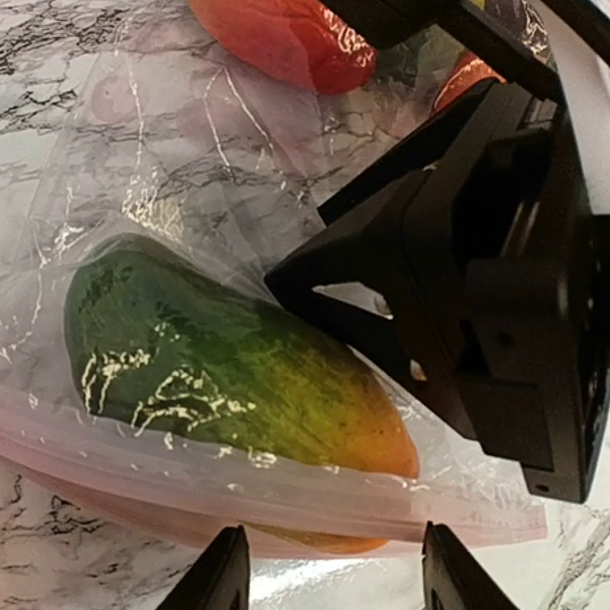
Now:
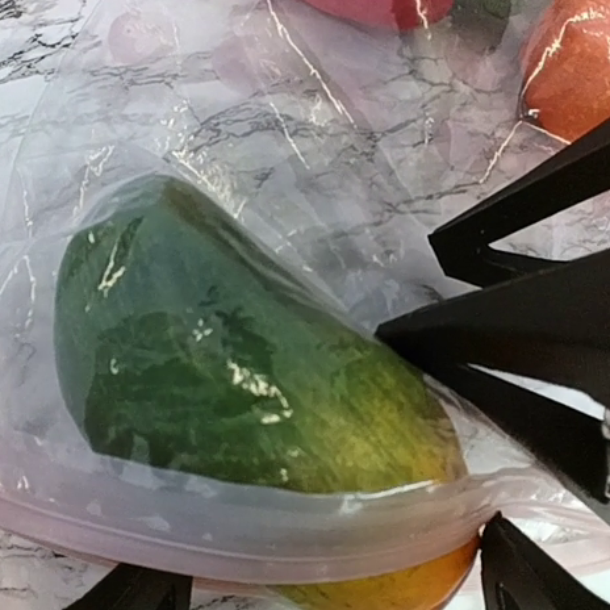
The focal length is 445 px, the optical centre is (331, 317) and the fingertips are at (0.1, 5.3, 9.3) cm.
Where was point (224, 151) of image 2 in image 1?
[187, 198]
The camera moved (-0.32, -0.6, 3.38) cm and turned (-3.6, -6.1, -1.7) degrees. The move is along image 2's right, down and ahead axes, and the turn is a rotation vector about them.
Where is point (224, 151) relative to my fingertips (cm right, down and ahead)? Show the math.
Same point in image 1: (187, 198)
Lens distortion: too large to triangulate
Depth by eye ~ 12.5 cm
Right of the camera ~ -3.2 cm
Down from the camera ~ -5.0 cm
Offset = (right, down, depth) - fingertips = (-3.2, -5.0, 12.5) - (0.1, 5.3, 9.3) = (-3.3, -10.3, 3.2) cm
Would closing now pinch that exact spot? no
